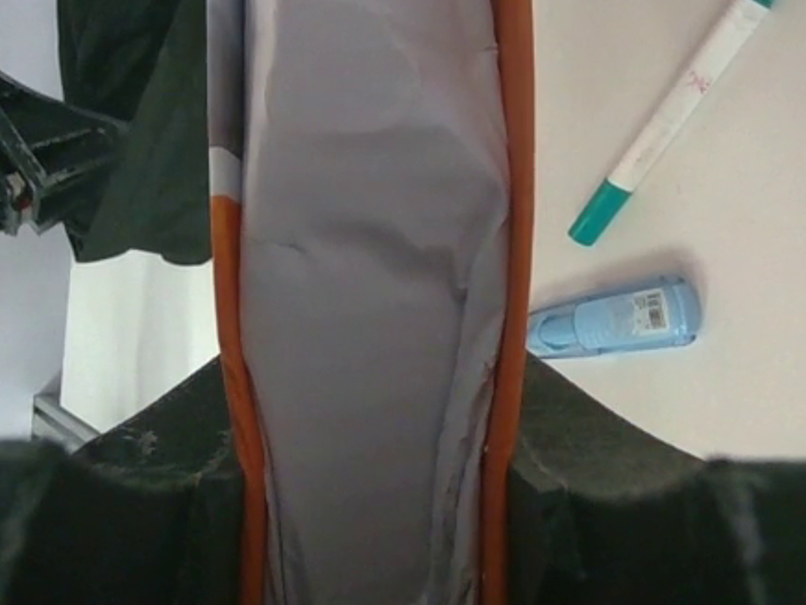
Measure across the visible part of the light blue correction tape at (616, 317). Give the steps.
True size ≈ 2.5 cm
Opposite edges: (609, 289), (616, 352)
Size in the image = √((616 - 609)² + (352 - 289)²) = 63 px
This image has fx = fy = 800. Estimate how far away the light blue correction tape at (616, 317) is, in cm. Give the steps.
Depth = focal length · true size / size in the image = 800 · 2.5 / 63 = 31.7 cm
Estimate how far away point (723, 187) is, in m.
0.295
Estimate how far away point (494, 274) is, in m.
0.080
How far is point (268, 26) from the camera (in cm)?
7.8
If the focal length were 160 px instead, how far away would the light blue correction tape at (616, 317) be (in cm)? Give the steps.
Depth = focal length · true size / size in the image = 160 · 2.5 / 63 = 6.3 cm
